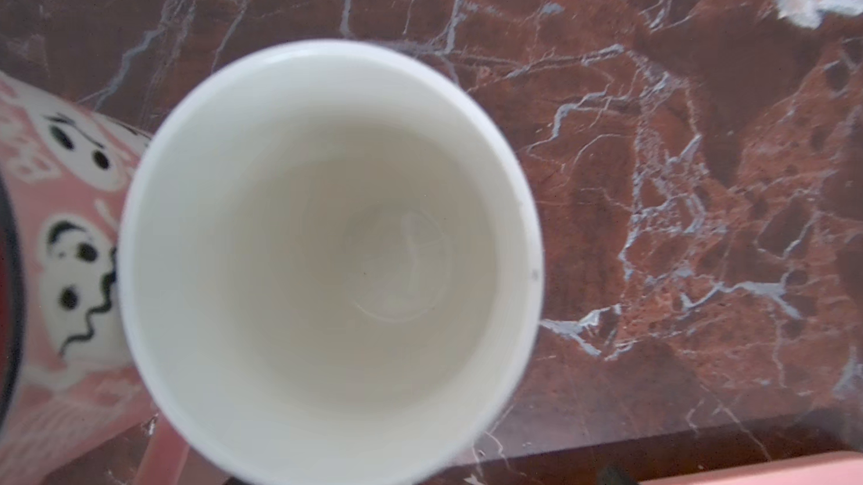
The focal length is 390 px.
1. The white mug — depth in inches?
6.7 inches
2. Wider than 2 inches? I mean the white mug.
Yes
